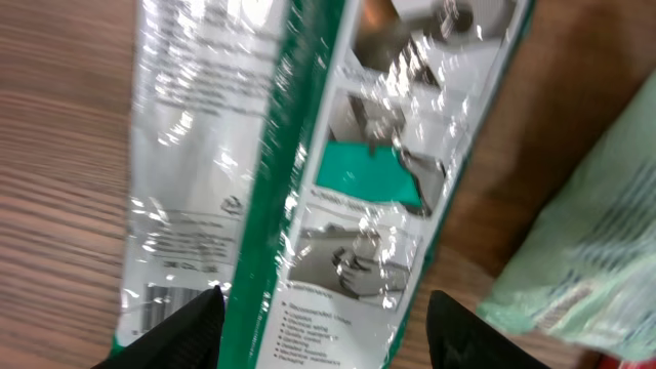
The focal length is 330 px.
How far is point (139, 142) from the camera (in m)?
0.144
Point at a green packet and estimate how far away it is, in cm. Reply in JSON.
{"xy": [309, 112], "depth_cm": 13.2}
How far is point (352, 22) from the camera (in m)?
0.121
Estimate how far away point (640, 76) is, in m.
0.125
